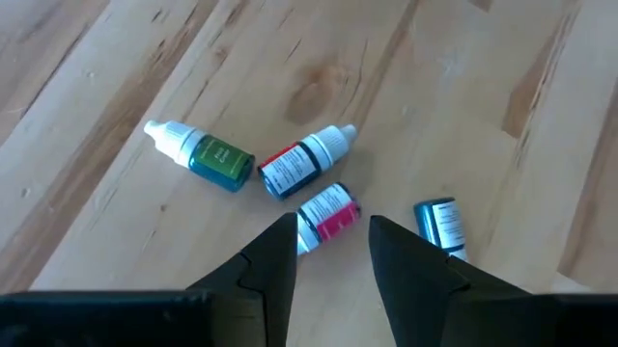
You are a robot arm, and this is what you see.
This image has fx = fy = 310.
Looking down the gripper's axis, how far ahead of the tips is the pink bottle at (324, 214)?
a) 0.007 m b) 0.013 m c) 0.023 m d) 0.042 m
c) 0.023 m
